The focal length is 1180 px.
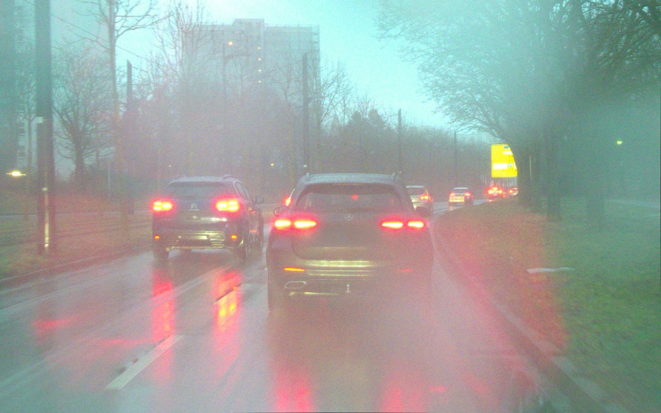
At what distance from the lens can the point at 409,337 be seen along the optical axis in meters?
12.2

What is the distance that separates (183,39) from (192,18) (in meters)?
0.73

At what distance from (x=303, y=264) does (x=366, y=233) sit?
0.73 metres

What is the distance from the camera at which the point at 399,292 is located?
12251mm

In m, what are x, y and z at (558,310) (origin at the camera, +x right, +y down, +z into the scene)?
(2.40, 1.12, 12.31)

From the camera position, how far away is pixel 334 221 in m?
12.3

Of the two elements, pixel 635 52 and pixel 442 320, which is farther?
pixel 635 52

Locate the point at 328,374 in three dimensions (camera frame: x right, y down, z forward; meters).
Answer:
(0.00, 1.78, 12.22)

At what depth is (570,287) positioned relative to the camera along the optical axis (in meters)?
15.7

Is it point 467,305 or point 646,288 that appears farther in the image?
point 646,288

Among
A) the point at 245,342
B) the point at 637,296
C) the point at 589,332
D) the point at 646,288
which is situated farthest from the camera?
the point at 646,288

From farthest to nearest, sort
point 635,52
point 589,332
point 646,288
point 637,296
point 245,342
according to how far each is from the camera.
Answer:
point 635,52
point 646,288
point 637,296
point 245,342
point 589,332

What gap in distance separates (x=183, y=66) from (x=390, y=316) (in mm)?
27051

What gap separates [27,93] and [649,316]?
4197 centimetres

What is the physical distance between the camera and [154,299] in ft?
72.0

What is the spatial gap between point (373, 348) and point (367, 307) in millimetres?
428

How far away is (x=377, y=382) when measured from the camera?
12.2 m

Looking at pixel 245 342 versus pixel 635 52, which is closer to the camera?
pixel 245 342

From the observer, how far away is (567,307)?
41.8ft

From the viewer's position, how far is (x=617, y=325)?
10941 millimetres

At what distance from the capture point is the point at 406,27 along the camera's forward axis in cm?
3280

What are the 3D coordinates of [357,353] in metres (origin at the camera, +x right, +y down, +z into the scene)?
(0.31, 1.56, 12.26)

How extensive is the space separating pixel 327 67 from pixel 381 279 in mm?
2264
